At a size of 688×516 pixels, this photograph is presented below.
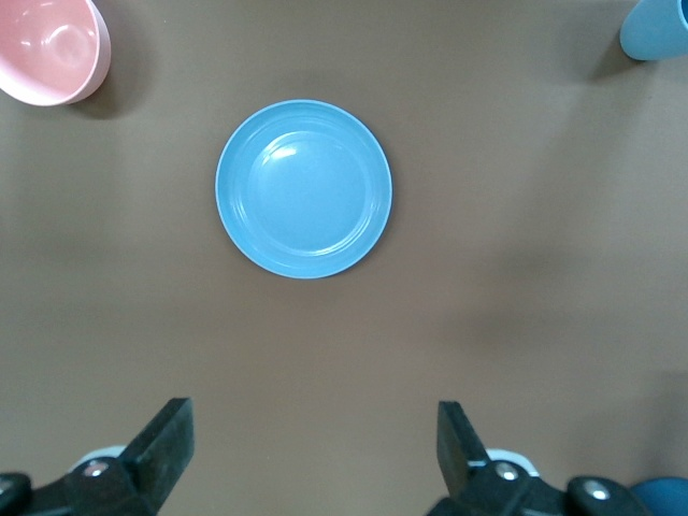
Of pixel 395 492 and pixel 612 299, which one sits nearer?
pixel 612 299

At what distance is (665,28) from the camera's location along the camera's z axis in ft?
1.251

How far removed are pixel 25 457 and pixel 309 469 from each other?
16.17 inches

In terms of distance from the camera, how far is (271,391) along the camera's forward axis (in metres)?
0.546

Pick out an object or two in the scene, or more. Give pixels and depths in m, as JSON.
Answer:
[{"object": "blue plate", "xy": [303, 190], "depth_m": 0.484}]

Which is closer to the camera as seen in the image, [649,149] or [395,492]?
[649,149]

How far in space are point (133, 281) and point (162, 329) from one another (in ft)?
0.236

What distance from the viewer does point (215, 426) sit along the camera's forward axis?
22.12 inches

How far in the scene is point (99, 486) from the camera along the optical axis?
0.098 metres

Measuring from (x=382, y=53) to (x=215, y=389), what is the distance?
46.3cm

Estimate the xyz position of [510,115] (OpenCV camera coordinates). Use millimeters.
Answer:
(181, -160, 459)

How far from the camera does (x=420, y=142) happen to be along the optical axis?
0.471 metres

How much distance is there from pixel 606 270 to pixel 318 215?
34.5 cm

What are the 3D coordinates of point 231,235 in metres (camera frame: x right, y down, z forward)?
(-0.134, -0.028, 0.483)

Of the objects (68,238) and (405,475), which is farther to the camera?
(405,475)

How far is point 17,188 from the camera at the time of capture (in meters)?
0.512

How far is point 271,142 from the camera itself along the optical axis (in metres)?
0.472

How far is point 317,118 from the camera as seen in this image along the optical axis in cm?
46.1
